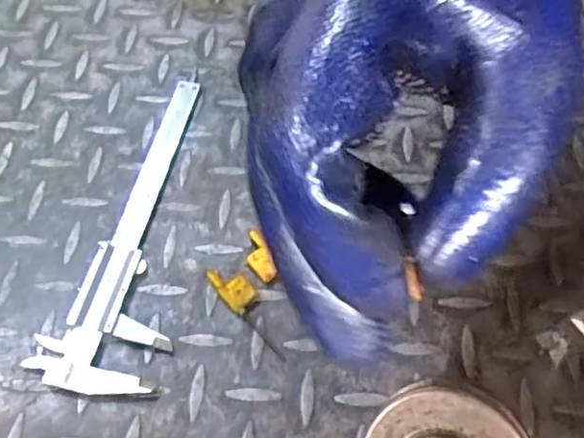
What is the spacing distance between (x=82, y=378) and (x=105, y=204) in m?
0.115

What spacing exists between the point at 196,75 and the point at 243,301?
18.0cm

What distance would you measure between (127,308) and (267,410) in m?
0.098

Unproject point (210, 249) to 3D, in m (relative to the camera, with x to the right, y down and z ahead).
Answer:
(-0.050, 0.019, 0.397)

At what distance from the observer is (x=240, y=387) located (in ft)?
1.150

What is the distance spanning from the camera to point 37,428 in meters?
0.329

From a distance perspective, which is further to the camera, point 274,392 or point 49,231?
point 49,231

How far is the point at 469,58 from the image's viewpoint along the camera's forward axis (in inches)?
6.42

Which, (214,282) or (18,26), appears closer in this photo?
(214,282)

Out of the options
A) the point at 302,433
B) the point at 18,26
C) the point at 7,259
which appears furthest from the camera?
the point at 18,26

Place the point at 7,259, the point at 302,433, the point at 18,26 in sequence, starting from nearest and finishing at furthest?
the point at 302,433 → the point at 7,259 → the point at 18,26

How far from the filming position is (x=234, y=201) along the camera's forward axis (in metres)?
0.416

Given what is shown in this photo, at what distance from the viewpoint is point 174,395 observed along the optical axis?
346 millimetres

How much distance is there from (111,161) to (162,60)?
0.093m

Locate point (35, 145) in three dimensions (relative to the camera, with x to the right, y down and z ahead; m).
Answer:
(-0.173, -0.049, 0.430)

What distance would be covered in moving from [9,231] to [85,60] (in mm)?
147

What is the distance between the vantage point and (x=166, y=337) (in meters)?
0.361

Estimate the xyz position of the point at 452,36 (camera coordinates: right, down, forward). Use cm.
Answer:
(4.0, -4.5, 16.1)

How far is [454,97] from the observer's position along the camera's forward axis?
6.54 inches

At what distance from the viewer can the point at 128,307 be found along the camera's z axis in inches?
14.41

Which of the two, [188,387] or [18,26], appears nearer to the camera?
[188,387]

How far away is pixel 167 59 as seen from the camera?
0.469 metres

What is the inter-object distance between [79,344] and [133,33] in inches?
9.63
